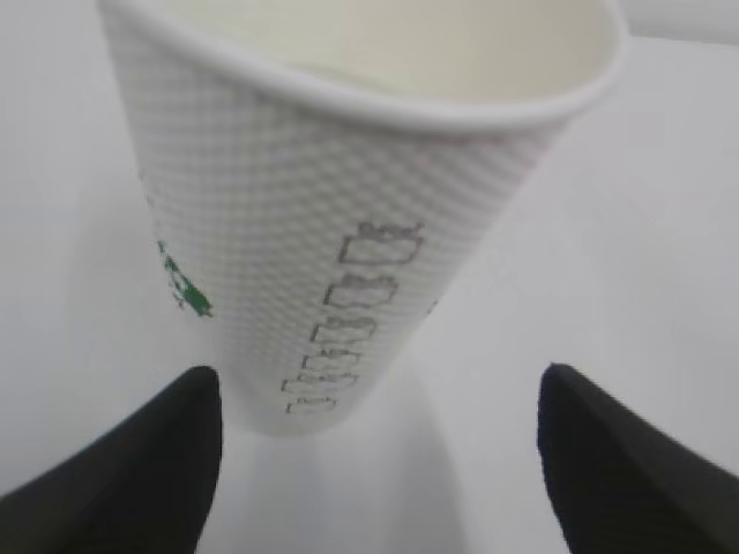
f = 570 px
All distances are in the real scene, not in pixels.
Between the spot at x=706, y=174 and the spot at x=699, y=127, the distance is 5.0 cm.
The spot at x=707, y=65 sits 40.0 cm from the camera.
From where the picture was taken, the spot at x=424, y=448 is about 16.3 cm away.
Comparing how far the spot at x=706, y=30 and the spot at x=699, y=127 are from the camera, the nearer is the spot at x=699, y=127.
